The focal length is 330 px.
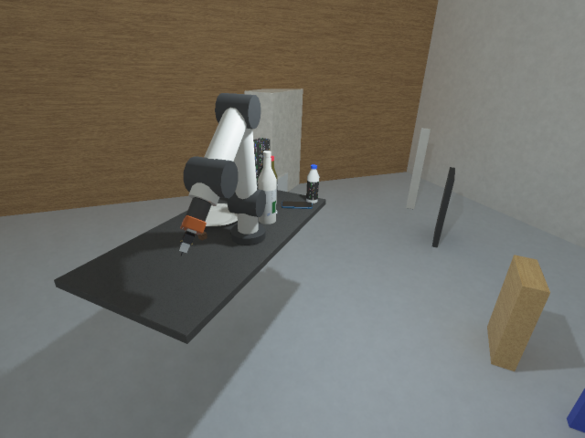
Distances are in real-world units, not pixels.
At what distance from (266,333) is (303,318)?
25.4 centimetres

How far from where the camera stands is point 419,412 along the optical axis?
4.996 ft

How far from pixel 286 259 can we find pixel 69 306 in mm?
1498

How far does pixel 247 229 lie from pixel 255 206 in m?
0.113

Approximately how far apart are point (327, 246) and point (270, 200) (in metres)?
1.604

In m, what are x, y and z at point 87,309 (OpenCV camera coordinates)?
(-1.288, 0.571, 2.073)

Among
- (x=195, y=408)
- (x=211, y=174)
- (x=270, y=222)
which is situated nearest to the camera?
(x=211, y=174)

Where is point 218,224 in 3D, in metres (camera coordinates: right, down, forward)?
(-0.304, 0.021, 1.362)

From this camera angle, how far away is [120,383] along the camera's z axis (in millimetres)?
1612

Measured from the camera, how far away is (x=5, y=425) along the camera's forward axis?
141.4cm

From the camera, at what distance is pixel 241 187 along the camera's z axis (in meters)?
1.151

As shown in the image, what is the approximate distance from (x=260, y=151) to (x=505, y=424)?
1.668 meters

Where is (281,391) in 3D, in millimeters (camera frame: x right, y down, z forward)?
(-55, 838, 1598)

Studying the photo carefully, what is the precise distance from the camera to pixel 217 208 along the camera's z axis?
1512mm

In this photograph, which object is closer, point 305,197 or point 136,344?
point 305,197

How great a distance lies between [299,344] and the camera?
73.64 inches

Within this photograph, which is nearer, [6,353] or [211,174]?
[211,174]

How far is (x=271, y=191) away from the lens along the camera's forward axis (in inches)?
52.76

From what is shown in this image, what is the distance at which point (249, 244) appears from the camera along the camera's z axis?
1.229 metres

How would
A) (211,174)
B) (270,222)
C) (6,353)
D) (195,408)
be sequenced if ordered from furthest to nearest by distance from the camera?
(6,353) → (195,408) → (270,222) → (211,174)

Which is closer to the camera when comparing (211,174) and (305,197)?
(211,174)

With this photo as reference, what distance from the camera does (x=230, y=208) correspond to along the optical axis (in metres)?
1.202

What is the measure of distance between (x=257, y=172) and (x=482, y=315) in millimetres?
1732
